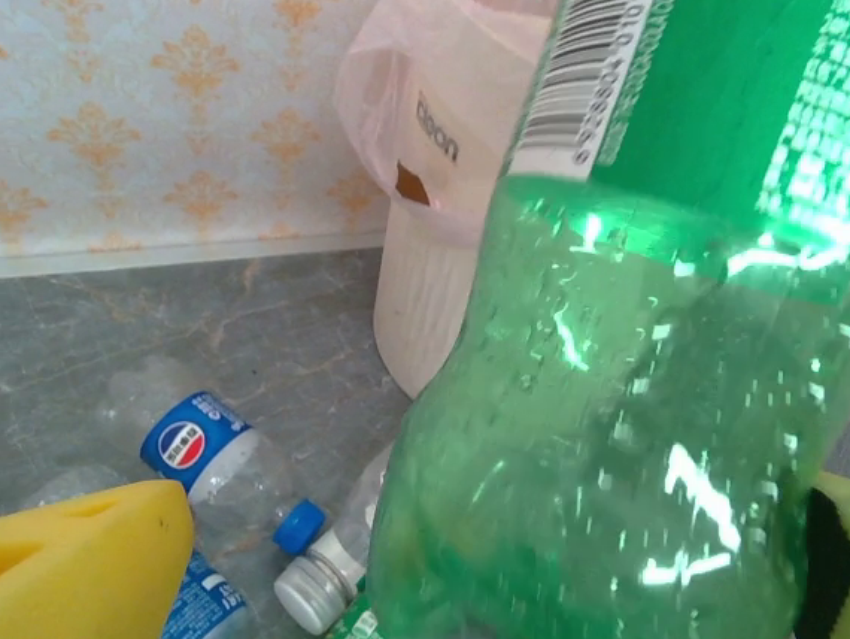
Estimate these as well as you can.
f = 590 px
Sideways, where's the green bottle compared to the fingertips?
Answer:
Something like 3.1 cm right.
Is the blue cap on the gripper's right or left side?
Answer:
The blue cap? left.
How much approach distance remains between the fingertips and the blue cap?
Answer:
About 18.2 cm along the axis.
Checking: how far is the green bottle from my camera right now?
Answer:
Somewhere near 7.5 cm.
